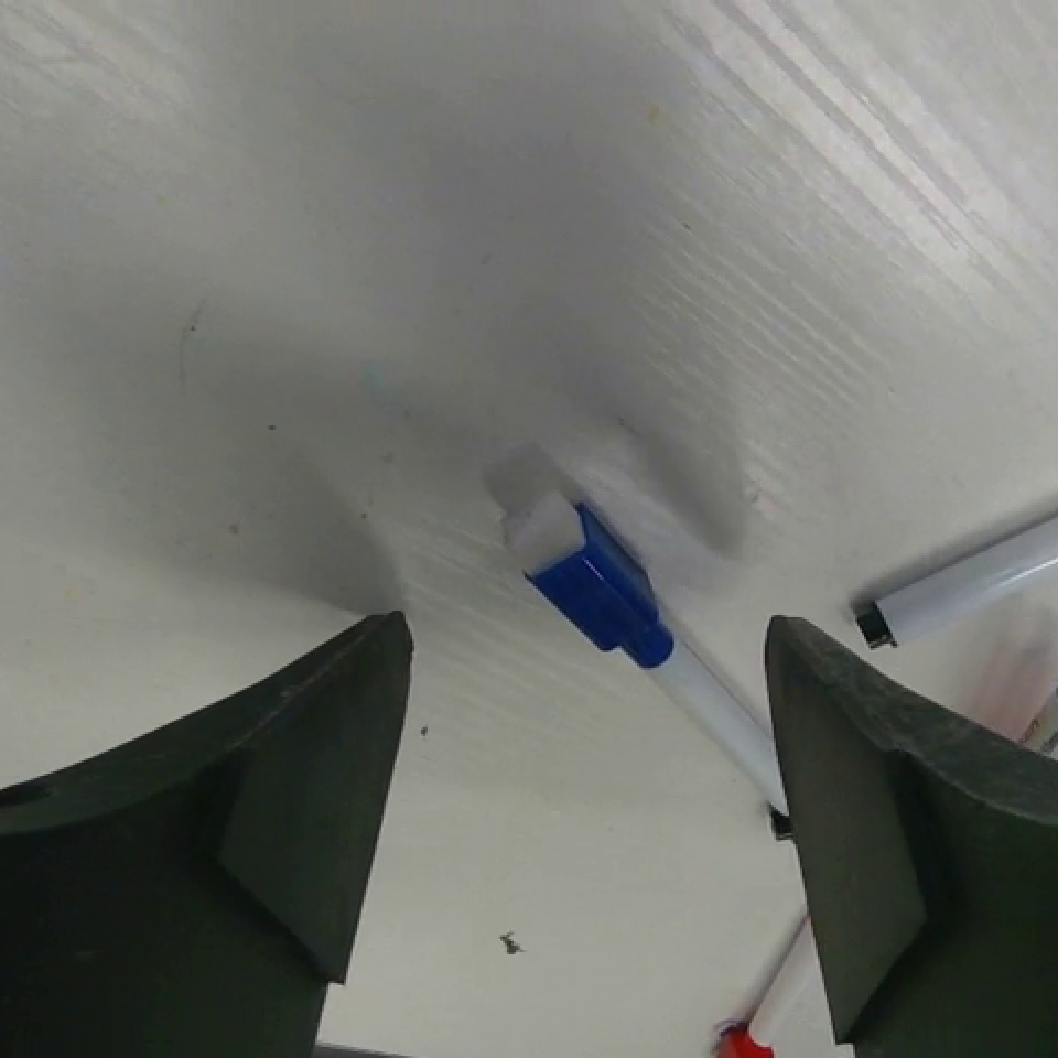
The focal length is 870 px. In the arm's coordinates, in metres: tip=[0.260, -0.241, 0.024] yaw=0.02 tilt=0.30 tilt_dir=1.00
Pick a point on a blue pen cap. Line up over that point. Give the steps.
Blue pen cap: at (596, 585)
Spot straight below the gripper: (584, 634)
Error right in the picture ≈ 0.002 m
Error up in the picture ≈ 0.011 m
Picture right, in the arm's axes = (cos(yaw), sin(yaw)) = (cos(0.02), sin(0.02)) = (1.000, 0.020)
Picture up, in the arm's axes = (-sin(yaw), cos(yaw)) = (-0.020, 1.000)
Move = error right · picture right + error up · picture up = 0.002 · (1.000, 0.020) + 0.011 · (-0.020, 1.000) = (0.002, 0.011) m
New position = tip + move = (0.260, -0.241) + (0.002, 0.011) = (0.262, -0.230) m
Length of the move = √(0.002² + 0.011²) = 0.011 m
Lined up before moving (within 0.02 m)? 0.011 < 0.02, so yes
